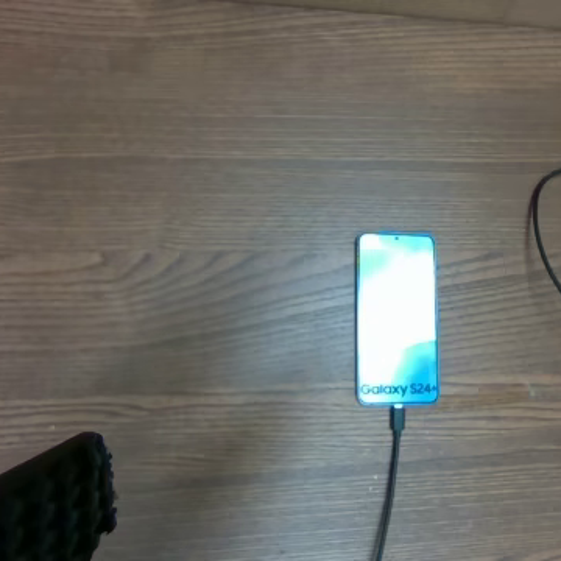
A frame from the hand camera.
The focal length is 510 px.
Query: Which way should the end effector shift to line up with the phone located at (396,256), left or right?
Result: right
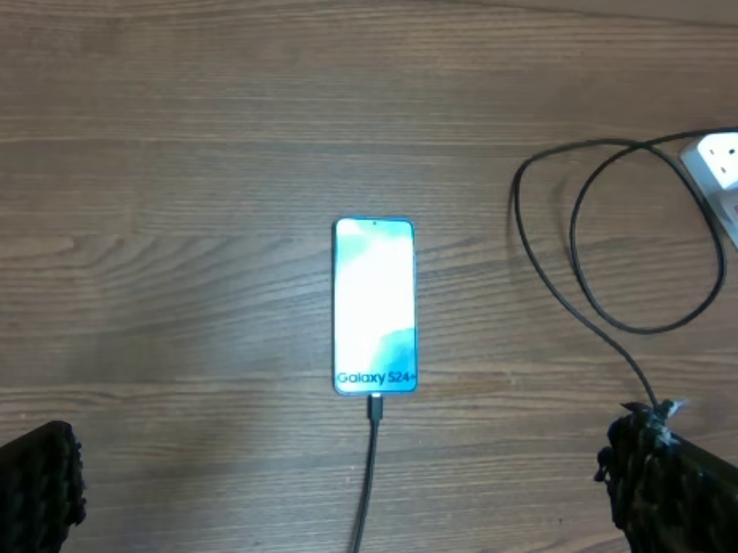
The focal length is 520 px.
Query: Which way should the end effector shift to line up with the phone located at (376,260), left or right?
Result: right
